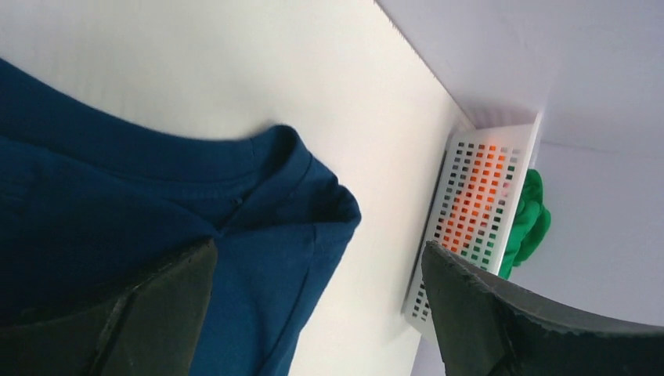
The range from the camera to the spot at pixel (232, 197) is 155 millimetres.
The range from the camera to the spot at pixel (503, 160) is 407 millimetres.
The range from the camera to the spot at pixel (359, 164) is 261 millimetres.
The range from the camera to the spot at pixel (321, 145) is 211 millimetres.
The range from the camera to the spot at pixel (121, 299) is 81 millimetres.
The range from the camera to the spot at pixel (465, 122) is 511 millimetres.
